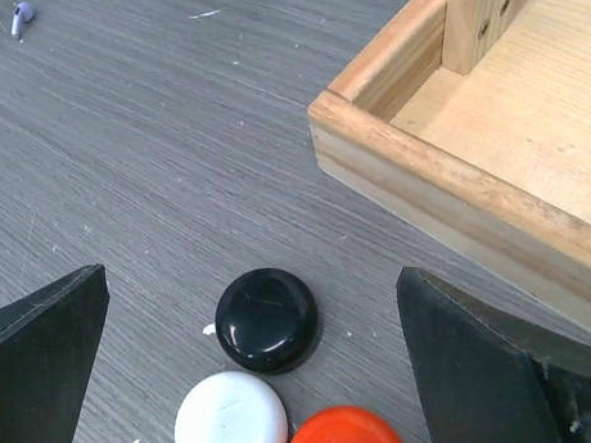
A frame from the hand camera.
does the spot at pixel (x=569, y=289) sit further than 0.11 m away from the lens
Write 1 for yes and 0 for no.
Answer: 1
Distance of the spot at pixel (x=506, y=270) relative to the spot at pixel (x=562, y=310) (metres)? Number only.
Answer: 0.027
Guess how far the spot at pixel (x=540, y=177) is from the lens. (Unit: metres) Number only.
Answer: 0.258
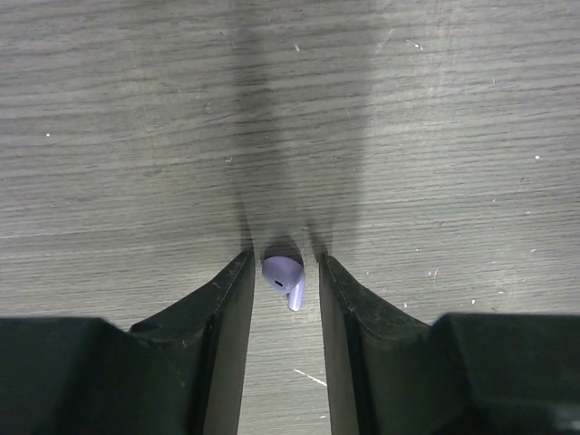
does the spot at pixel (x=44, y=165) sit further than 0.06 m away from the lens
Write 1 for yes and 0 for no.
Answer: 1
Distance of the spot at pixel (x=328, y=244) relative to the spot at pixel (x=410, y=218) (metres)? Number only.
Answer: 0.034
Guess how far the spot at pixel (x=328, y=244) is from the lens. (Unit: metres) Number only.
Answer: 0.147
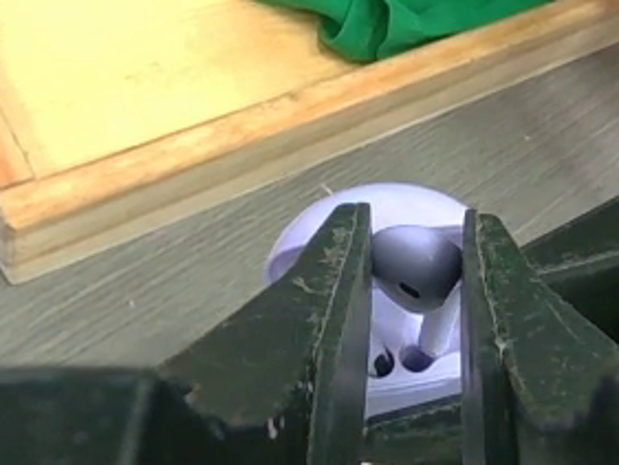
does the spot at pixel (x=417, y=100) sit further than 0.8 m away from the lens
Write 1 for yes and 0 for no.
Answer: 0
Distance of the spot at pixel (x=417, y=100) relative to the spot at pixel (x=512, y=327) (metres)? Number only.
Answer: 0.331
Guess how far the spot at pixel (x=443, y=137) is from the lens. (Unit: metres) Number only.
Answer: 0.444
